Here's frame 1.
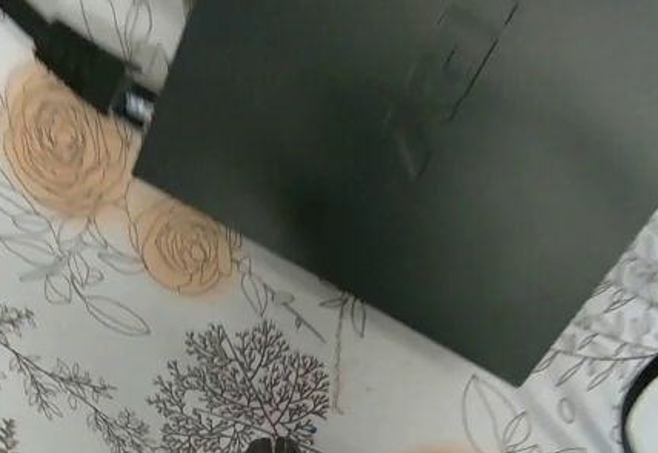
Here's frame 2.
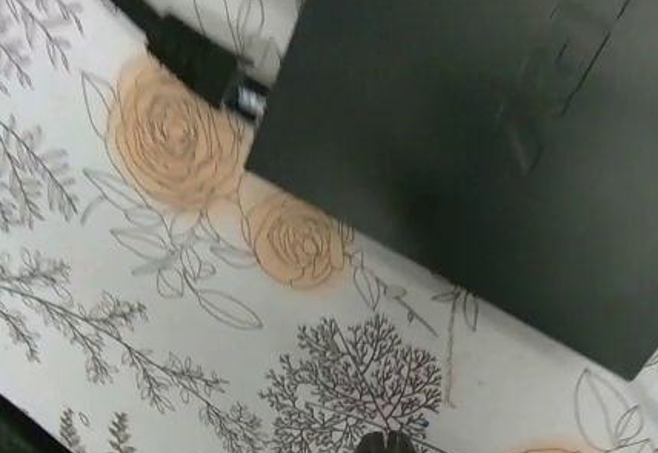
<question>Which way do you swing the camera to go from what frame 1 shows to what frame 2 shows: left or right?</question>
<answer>left</answer>
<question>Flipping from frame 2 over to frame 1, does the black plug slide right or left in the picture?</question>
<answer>left</answer>
